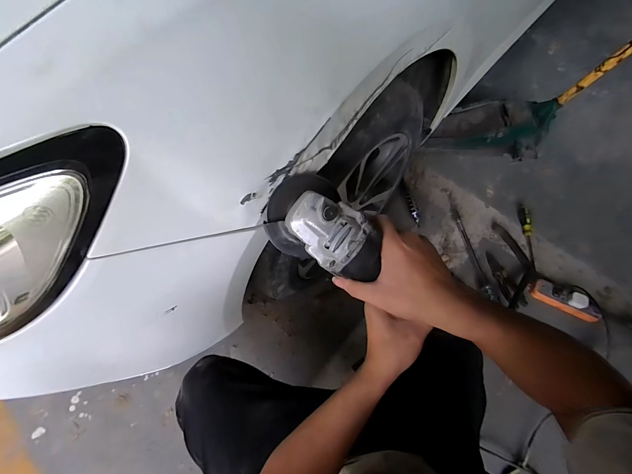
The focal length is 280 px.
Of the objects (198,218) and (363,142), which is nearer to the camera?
(198,218)

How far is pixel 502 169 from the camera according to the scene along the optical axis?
4.250 feet

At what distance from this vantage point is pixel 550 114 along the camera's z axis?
1.16 m

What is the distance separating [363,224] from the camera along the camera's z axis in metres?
0.29

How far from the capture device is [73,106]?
0.22 metres

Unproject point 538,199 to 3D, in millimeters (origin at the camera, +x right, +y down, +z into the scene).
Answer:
(1002, -170, 1282)

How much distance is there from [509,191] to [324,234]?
4.491 feet

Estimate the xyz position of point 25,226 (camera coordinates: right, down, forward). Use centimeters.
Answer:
(-24.6, -0.9, 24.1)

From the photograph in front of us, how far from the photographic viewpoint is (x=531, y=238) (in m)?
1.07

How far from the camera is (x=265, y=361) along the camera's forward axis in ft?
2.75

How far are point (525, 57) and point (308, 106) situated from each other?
1.87 meters

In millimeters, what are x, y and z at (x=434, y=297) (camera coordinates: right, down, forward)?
(116, 59, 278)

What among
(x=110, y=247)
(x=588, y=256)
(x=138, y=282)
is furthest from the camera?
(x=588, y=256)

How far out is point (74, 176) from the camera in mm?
244

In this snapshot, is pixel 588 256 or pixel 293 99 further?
pixel 588 256

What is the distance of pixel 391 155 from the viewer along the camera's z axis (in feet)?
2.30

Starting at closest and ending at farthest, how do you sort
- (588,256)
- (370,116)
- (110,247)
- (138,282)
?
1. (110,247)
2. (138,282)
3. (370,116)
4. (588,256)

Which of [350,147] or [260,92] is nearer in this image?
[260,92]

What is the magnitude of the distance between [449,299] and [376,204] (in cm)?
67.6

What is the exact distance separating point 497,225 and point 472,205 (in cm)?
11.9

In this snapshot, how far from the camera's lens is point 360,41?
13.21 inches

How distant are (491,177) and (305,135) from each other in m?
1.30

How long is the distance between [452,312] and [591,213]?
5.103 feet
